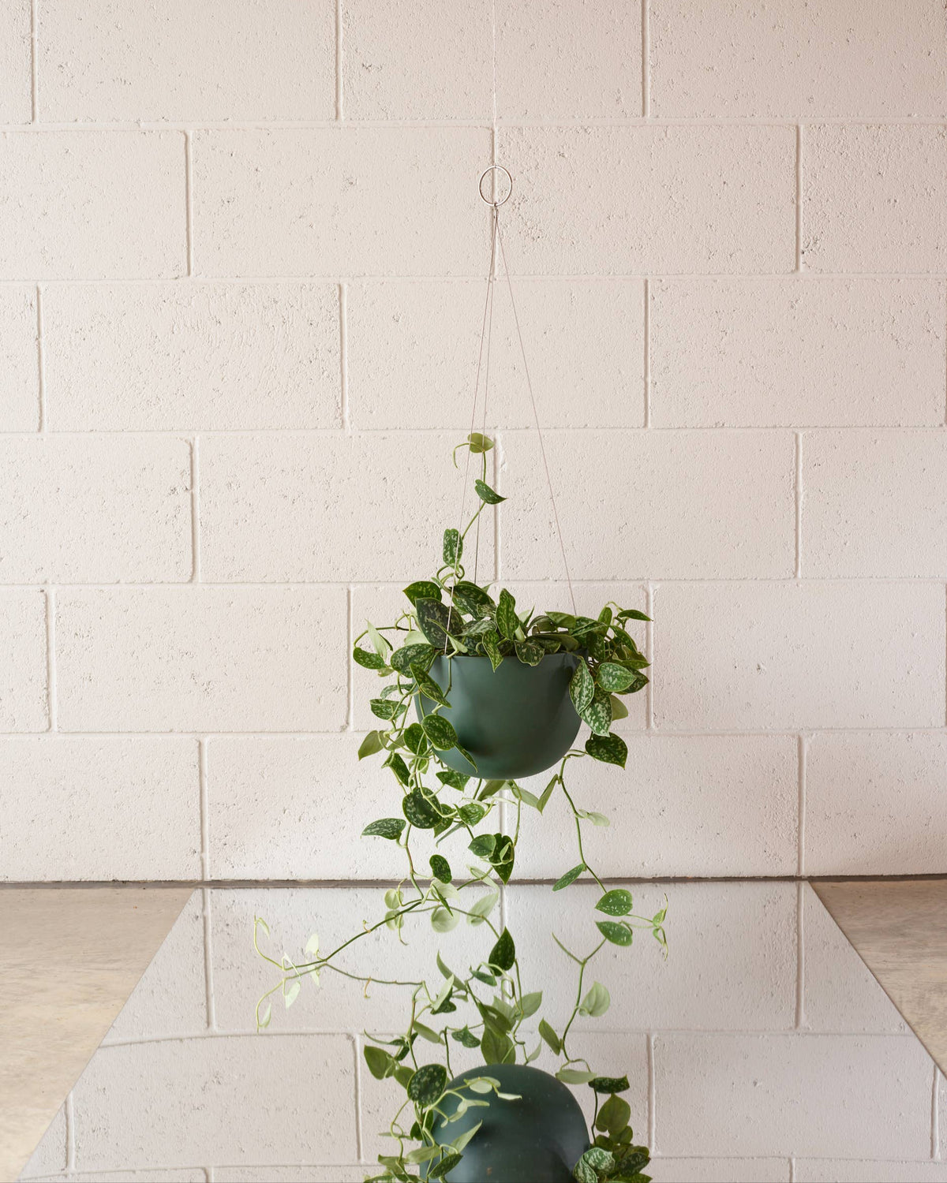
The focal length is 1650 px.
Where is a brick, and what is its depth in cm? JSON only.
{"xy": [191, 355], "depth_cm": 215.6}
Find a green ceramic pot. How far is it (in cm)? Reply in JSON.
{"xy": [507, 714], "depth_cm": 180.9}
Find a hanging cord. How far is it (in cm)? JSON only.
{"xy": [535, 419], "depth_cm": 215.0}
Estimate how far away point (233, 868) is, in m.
2.197
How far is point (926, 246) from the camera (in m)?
2.143
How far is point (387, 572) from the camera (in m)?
2.167
